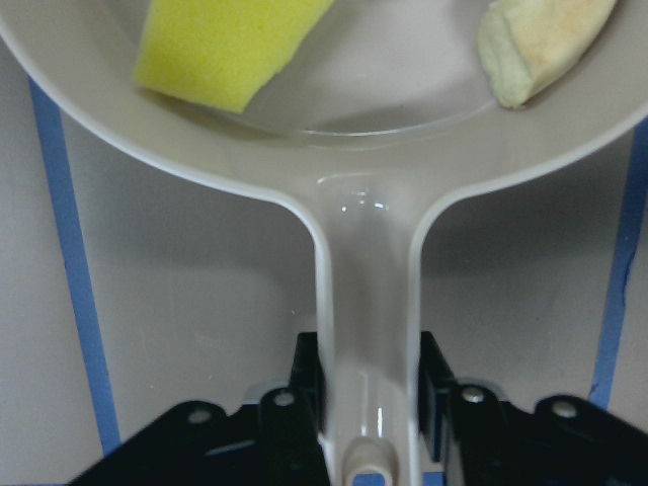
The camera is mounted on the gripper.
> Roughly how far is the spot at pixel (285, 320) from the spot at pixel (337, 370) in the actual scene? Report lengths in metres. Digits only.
0.070
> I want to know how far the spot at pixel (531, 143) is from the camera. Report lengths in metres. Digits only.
0.149
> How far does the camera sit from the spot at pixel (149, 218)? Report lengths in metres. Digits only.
0.196
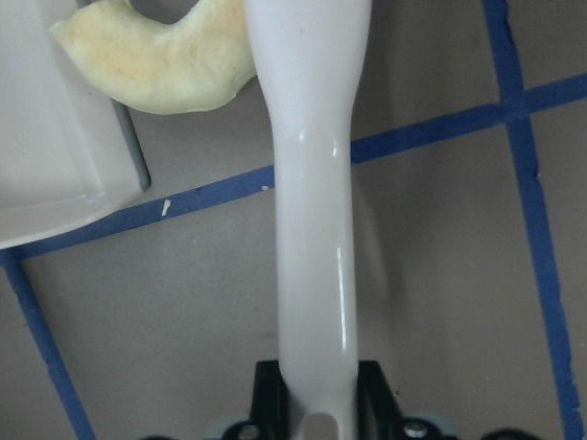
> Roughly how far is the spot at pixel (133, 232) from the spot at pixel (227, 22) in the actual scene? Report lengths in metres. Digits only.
0.103
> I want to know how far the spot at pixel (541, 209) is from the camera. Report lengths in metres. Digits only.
0.214
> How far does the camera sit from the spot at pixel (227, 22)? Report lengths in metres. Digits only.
0.179
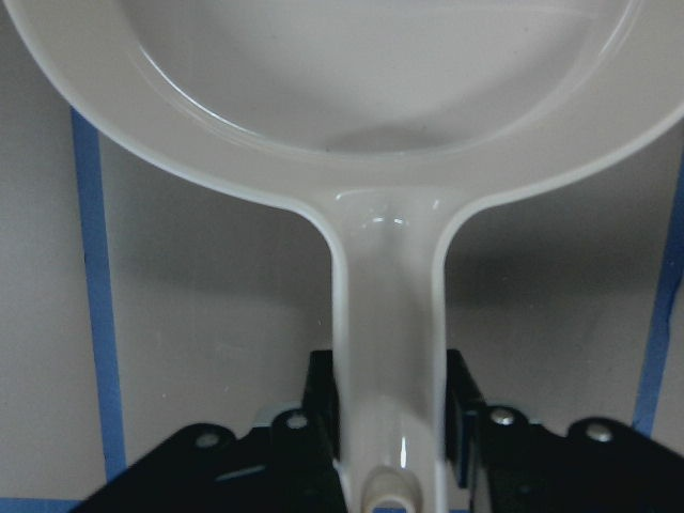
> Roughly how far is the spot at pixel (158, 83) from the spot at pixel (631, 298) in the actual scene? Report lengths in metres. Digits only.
0.205
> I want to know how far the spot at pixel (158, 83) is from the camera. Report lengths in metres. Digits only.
0.177
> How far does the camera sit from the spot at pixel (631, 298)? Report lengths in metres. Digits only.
0.210
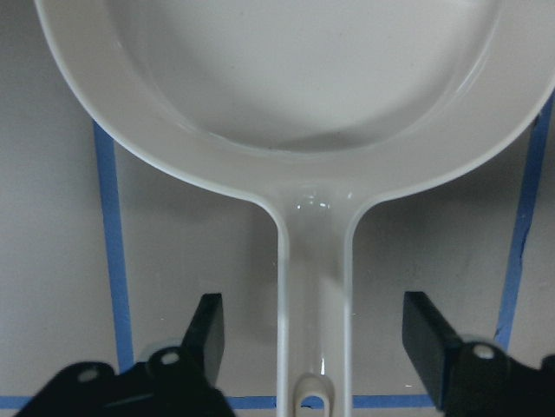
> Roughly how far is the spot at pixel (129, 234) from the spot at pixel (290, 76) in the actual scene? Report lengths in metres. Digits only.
0.124
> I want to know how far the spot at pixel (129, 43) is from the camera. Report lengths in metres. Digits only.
0.197
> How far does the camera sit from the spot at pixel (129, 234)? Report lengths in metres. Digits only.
0.229
